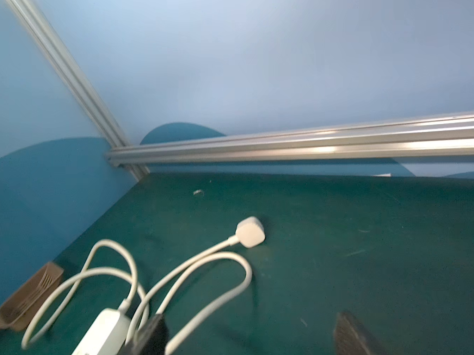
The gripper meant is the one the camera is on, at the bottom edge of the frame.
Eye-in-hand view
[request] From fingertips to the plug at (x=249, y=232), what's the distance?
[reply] approximately 9.0 in
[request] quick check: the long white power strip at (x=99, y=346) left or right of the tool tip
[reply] left
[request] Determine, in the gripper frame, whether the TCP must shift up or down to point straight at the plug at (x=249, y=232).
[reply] down
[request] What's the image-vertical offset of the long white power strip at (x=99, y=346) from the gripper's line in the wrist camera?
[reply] down by 7.1 in
